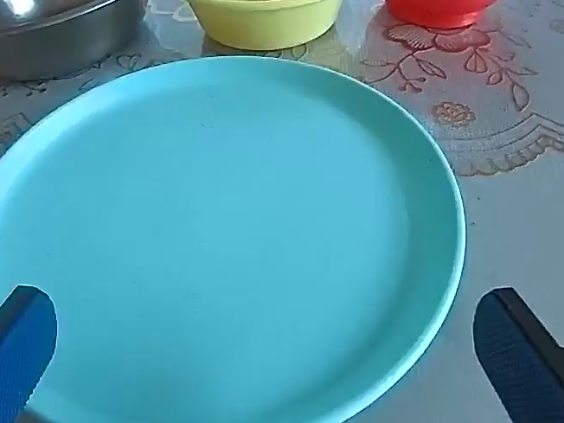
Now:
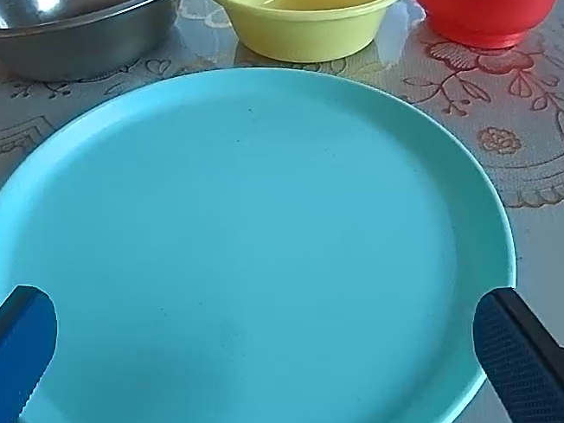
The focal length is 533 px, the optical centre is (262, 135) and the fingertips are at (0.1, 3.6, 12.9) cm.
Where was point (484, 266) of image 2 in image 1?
[436, 231]
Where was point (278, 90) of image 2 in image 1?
[242, 78]
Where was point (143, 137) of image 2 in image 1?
[115, 128]
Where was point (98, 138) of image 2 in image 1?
[72, 132]
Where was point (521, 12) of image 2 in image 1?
out of view
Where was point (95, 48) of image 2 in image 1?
[68, 47]
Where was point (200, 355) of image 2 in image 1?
[174, 327]
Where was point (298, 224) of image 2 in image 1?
[261, 200]
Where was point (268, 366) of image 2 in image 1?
[236, 330]
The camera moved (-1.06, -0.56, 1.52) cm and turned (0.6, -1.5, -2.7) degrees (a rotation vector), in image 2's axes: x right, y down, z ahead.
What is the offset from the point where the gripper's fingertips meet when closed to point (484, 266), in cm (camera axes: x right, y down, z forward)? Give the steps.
Same point in image 1: (436, 231)
Lens distortion: too large to triangulate
Depth ~ 17.5 cm
Right of the camera ~ 7.9 cm
Down from the camera ~ 4.7 cm
From the fingertips = (right, down, depth) - fingertips = (7.9, 4.7, 17.5) - (0.1, 3.6, 12.9) = (7.8, 1.1, 4.6) cm
Between the fingers? no
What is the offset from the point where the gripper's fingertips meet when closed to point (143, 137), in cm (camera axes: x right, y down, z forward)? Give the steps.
Same point in image 1: (115, 128)
Lens distortion: too large to triangulate
Depth ~ 25.0 cm
Right of the camera = (x - centre x) * depth / focal length = (143 - 262) * 25.0 / 533 = -5.6 cm
Down from the camera = (y - centre y) * depth / focal length = (137 - 135) * 25.0 / 533 = 0.1 cm
From the fingertips = (right, down, depth) - fingertips = (-5.6, 0.1, 25.0) - (0.1, 3.6, 12.9) = (-5.7, -3.5, 12.1) cm
Between the fingers? no
